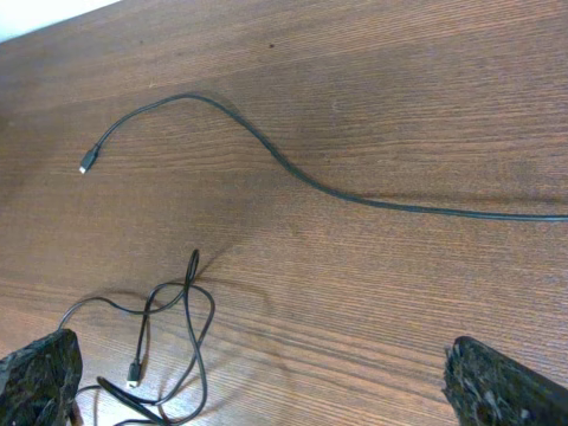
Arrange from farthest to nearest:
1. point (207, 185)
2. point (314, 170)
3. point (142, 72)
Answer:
point (142, 72)
point (207, 185)
point (314, 170)

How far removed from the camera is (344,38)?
0.35m

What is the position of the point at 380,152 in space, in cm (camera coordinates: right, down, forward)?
(7.6, -4.8, 30.9)

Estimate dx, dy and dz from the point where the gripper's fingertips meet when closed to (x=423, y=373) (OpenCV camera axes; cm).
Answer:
(9.7, 7.3, 16.6)

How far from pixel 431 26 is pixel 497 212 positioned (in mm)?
161

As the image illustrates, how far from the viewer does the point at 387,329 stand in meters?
0.28

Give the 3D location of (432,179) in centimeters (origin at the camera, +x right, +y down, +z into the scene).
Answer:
(10.9, -2.5, 28.7)

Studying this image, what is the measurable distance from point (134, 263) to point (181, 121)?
160 millimetres

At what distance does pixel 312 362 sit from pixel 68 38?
575 millimetres

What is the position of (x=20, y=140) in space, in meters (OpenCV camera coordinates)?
(-0.393, -0.109, 0.553)

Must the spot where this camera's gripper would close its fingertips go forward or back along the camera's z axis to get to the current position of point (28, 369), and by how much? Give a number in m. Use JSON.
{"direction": "back", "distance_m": 0.022}

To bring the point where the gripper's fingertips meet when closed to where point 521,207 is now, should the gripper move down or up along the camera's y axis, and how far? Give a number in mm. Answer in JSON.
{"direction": "up", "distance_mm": 38}

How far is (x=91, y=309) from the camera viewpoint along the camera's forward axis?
0.41 m

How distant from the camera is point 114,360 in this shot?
14.92 inches

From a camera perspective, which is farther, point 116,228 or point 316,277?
point 116,228

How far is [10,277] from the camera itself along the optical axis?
48.7 centimetres

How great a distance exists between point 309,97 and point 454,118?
125 mm

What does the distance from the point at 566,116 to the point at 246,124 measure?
25.0 centimetres

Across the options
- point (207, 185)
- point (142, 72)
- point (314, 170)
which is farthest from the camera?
point (142, 72)

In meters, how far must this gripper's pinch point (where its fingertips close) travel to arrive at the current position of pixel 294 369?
0.22

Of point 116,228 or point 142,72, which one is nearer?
point 116,228

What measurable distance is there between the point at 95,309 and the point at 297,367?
9.49 inches

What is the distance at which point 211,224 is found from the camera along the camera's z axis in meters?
0.36

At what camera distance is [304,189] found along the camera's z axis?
13.01 inches

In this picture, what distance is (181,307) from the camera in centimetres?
35.8

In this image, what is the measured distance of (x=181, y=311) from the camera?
14.02 inches
